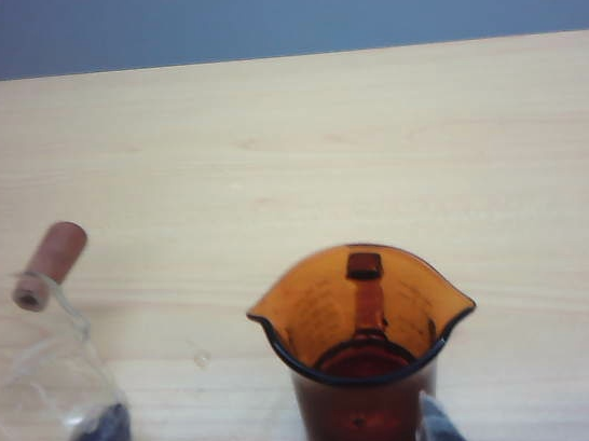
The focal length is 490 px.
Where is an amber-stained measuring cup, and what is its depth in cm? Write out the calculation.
Pixel: (359, 319)
Edges: (309, 440), (386, 246)
Apparent size = √((386 − 309)² + (440 − 246)²) = 209 px
Real size ≈ 7.5 cm
Depth = focal length × real size / apparent size = 490 × 7.5 / 209 = 17.6 cm
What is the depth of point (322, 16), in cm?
51.2
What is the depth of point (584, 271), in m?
0.24
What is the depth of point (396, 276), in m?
0.17
